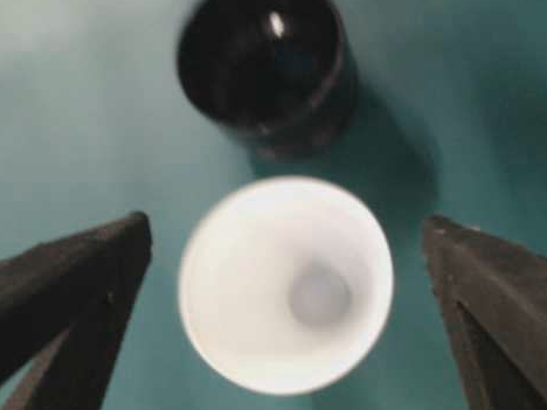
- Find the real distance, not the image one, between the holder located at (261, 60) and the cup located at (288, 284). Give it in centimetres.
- Approximately 10.9 centimetres.
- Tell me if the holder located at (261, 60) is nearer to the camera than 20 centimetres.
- No.
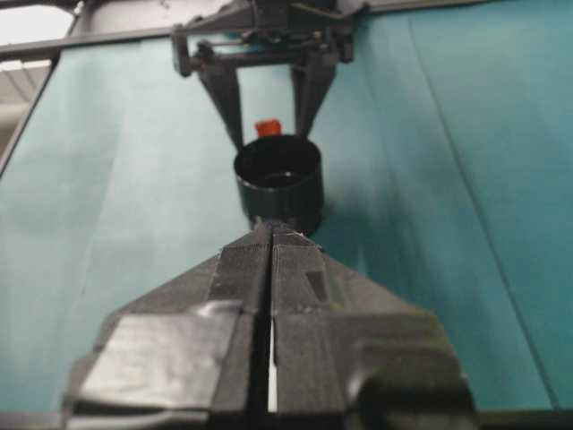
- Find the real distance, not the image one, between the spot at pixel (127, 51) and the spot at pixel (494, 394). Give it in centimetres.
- Approximately 64.2 centimetres.
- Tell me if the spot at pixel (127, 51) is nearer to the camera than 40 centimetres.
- No.
